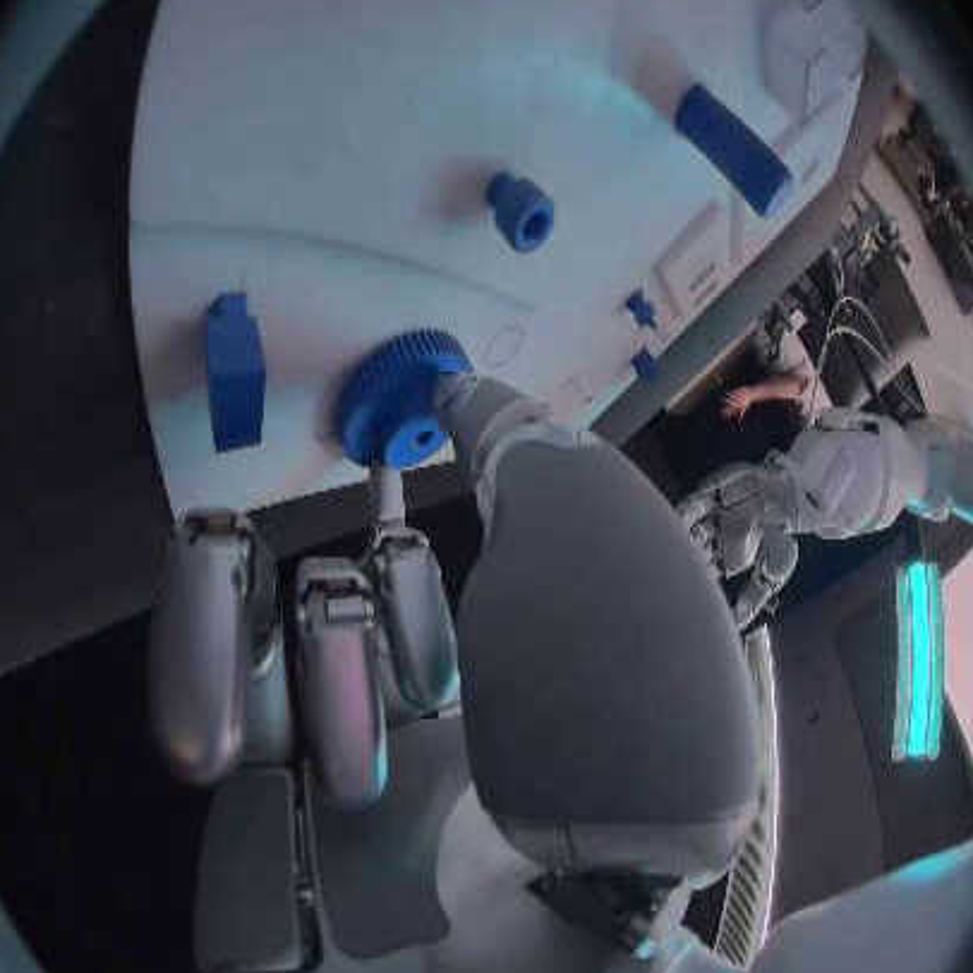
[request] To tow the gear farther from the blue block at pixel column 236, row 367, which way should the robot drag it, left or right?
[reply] right
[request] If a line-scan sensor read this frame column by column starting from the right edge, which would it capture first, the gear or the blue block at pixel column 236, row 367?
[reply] the gear
